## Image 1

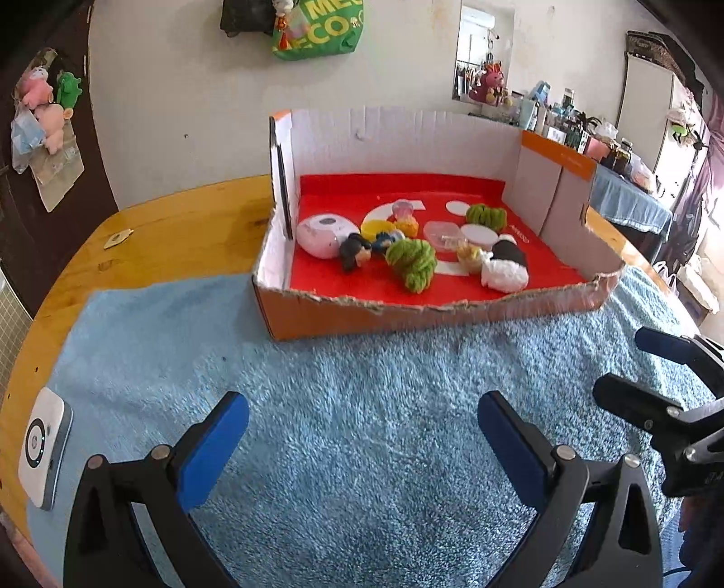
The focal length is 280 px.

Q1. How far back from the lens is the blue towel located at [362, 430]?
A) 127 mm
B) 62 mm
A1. A) 127 mm

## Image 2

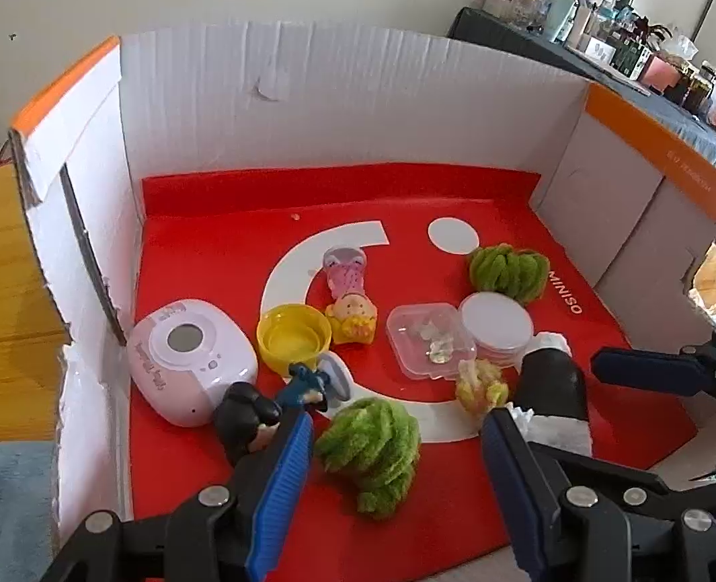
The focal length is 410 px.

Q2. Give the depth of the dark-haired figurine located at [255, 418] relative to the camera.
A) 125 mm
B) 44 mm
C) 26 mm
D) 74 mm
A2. A) 125 mm

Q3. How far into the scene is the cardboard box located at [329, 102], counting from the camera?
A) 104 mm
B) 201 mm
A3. B) 201 mm

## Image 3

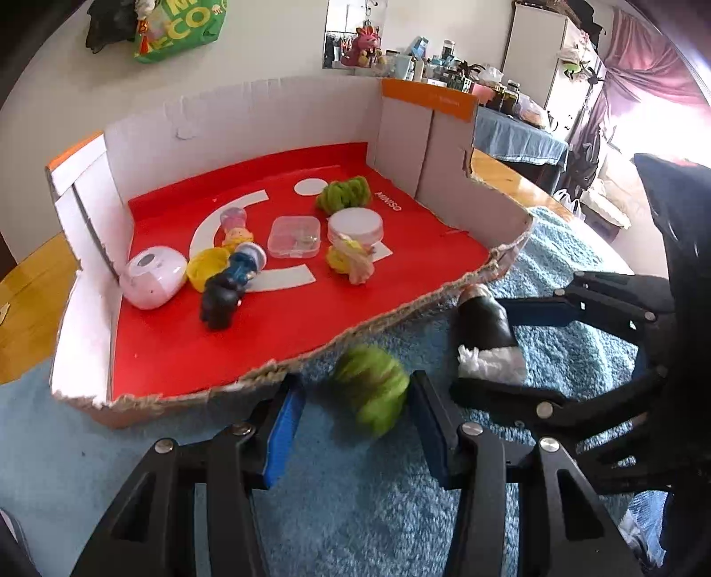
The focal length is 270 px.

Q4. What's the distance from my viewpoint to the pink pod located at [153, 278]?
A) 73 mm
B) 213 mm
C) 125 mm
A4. C) 125 mm

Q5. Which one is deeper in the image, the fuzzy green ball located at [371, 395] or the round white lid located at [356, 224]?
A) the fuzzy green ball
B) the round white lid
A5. B) the round white lid

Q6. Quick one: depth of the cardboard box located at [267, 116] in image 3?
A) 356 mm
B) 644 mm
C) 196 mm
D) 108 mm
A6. C) 196 mm

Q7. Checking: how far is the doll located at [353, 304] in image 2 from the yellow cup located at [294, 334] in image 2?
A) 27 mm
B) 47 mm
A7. A) 27 mm

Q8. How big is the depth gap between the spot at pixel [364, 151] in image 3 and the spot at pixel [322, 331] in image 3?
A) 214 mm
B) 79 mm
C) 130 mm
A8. C) 130 mm

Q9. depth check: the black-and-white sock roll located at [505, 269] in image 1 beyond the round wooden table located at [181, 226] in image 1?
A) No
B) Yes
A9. A) No

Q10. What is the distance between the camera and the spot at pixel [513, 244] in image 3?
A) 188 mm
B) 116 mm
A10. B) 116 mm

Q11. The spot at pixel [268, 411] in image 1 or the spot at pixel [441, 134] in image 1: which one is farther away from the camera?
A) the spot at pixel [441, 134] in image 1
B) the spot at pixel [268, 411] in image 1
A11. A) the spot at pixel [441, 134] in image 1

